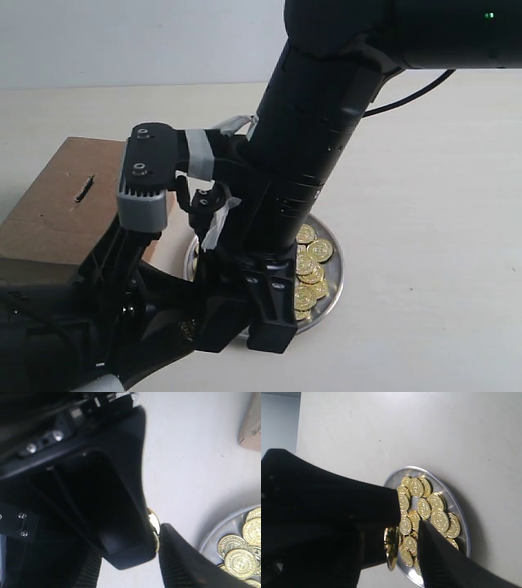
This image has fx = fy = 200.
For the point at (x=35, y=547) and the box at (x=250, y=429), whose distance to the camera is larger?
the point at (x=35, y=547)
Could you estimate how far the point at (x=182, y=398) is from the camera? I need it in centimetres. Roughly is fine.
28 cm
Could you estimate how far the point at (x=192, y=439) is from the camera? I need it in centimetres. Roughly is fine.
27 cm
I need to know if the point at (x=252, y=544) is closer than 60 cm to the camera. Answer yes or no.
yes
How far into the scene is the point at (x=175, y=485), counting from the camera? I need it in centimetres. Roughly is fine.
27 cm
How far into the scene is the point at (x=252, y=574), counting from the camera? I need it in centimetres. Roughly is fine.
23 cm
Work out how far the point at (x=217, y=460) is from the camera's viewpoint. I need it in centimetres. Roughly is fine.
26 cm
